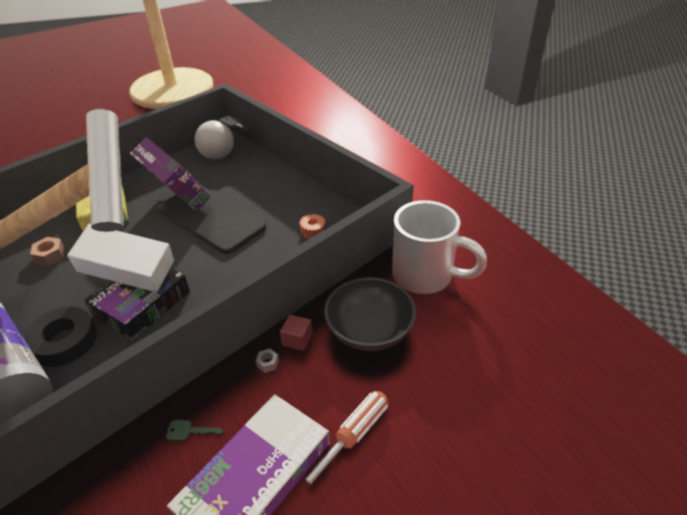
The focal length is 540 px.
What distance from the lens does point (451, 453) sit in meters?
0.47

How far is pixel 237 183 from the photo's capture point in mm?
781

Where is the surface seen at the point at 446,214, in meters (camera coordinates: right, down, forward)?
(0.116, -0.048, 0.606)

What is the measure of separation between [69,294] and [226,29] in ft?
2.79

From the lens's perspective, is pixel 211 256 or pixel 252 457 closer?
pixel 252 457

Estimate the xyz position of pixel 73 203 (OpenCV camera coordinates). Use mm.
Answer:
(-261, -52, 525)

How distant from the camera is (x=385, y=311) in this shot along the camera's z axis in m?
0.59

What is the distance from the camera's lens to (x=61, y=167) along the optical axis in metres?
0.74

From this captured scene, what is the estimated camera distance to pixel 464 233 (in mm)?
690

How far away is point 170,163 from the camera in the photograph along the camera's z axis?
0.67 m

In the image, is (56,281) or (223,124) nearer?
(56,281)

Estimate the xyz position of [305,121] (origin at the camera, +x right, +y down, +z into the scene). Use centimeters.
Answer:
(-6.5, -23.1, 91.8)

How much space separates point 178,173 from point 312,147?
7.30 inches

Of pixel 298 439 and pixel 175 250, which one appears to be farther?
pixel 175 250

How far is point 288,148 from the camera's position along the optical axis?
2.604 feet

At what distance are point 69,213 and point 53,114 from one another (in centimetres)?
32.7

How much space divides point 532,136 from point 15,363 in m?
2.11

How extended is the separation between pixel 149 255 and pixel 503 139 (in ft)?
6.22

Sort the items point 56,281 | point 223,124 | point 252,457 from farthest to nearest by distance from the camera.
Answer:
point 223,124 > point 56,281 > point 252,457

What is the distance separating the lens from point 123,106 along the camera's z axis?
0.98 meters

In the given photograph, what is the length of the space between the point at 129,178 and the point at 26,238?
163 mm

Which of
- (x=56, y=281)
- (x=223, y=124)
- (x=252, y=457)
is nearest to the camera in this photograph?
(x=252, y=457)

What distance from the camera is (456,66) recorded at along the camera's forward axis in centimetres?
273.3
